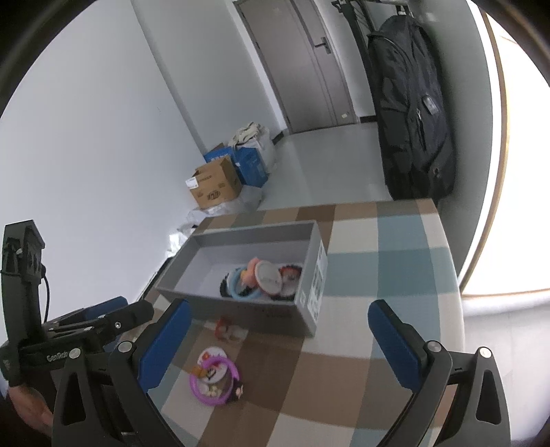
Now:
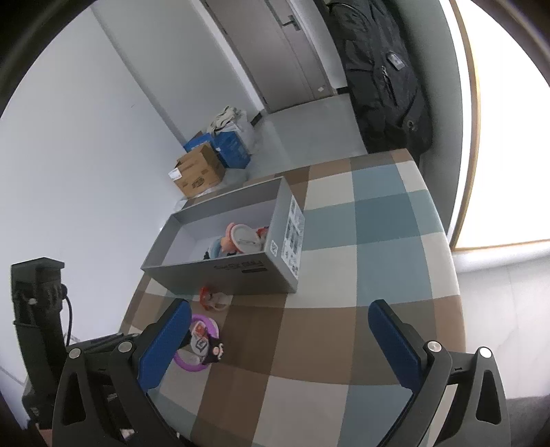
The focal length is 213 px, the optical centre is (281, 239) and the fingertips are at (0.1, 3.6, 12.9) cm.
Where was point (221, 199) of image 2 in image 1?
[248, 231]
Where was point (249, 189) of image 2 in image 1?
[279, 227]
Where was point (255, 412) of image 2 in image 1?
[262, 443]
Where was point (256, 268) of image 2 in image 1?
[281, 315]
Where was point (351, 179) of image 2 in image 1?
[376, 226]
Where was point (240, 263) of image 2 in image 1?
[267, 309]
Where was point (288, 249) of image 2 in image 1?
[313, 297]
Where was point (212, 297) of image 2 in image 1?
[227, 329]
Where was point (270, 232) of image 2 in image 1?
[300, 282]
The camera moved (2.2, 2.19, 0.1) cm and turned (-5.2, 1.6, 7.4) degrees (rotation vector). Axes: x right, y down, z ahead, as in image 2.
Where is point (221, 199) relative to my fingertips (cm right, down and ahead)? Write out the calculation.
Same point in image 1: (248, 231)
Lens distortion: small
With the camera's turn undone = (248, 231) rotated by (5.2, -1.6, -7.4) degrees = (240, 216)
Shift in x = 240 - 221 = 19 px
Pixels from centre = 240 - 281 = -41 px
Depth = (focal length × move right - pixels from centre × move ahead) / shift = (213 × 2.2 - (-41) × 0.1) / 19 = (468.6 - (-4.1)) / 19 = 472.7 / 19 = 24.9 cm
Right of the camera ≈ -7.3 cm
Down from the camera ≈ -4.9 cm
From the fingertips = (right, down, depth) - fingertips = (-7.3, -4.9, 24.9) - (0.1, 3.6, 12.9) = (-7.4, -8.5, 12.0) cm
Between the fingers? no
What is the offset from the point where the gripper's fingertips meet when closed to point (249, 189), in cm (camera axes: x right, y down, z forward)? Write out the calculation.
Same point in image 1: (279, 227)
Lens distortion: small
With the camera's turn undone = (279, 227) rotated by (5.2, -1.6, -7.4) degrees = (270, 208)
Shift in x = 270 - 249 = 21 px
Pixels from centre = 270 - 281 = -11 px
Depth = (focal length × move right - pixels from centre × move ahead) / shift = (213 × 2.2 - (-11) × 0.1) / 21 = (468.6 - (-1.1)) / 21 = 469.7 / 21 = 22.4 cm
Right of the camera = (x - centre x) × depth / focal length = (249 - 281) × 22.4 / 213 = -3.4 cm
Down from the camera = (y - centre y) × depth / focal length = (189 - 239) × 22.4 / 213 = -5.3 cm
From the fingertips = (right, down, depth) - fingertips = (-3.4, -5.3, 22.4) - (0.1, 3.6, 12.9) = (-3.5, -8.9, 9.5) cm
Between the fingers? no
